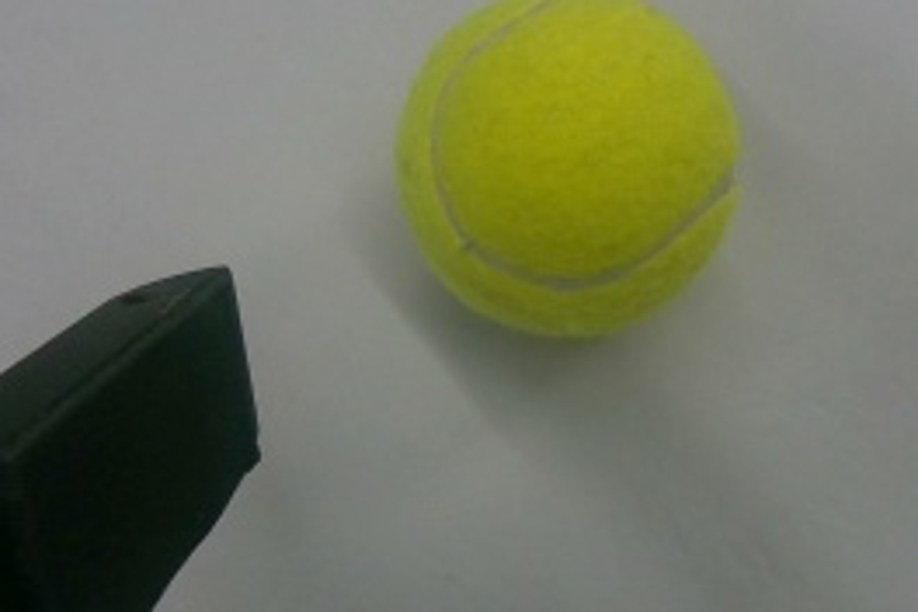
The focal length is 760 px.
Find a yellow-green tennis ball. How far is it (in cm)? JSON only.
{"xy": [568, 140], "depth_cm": 11.8}
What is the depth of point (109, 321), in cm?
7.6
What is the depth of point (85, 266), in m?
0.174
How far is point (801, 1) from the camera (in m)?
0.205
